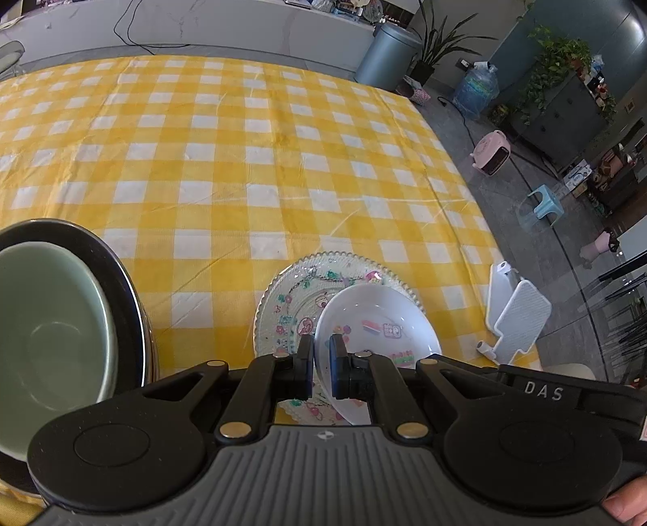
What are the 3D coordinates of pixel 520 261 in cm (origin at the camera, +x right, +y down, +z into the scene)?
(90.3, -4.2, 118.1)

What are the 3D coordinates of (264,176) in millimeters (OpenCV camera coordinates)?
(-60, -94, 288)

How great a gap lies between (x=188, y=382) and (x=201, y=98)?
36.4cm

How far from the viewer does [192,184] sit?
253 mm

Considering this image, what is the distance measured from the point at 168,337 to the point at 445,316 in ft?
0.83

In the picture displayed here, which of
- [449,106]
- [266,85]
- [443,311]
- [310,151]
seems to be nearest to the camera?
[443,311]

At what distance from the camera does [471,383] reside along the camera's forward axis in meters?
0.08

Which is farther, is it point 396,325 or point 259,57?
point 259,57

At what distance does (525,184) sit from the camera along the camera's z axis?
5.641ft

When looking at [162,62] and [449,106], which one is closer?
[162,62]

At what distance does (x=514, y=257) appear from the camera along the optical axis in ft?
3.85

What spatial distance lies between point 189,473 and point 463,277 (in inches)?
13.40

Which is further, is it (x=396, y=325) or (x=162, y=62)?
(x=162, y=62)

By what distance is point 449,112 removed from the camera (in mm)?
1762

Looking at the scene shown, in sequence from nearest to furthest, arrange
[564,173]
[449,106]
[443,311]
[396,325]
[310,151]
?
[396,325] < [443,311] < [310,151] < [449,106] < [564,173]

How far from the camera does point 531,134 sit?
2.03m

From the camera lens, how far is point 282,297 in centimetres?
21.8

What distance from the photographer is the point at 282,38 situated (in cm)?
122.6

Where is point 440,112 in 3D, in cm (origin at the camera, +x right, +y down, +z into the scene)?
(75.9, -103.9, 168.4)

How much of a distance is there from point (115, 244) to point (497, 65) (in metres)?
2.67

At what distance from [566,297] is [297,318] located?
5.588 feet

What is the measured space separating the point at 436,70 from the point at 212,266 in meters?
2.34

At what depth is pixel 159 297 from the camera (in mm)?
197
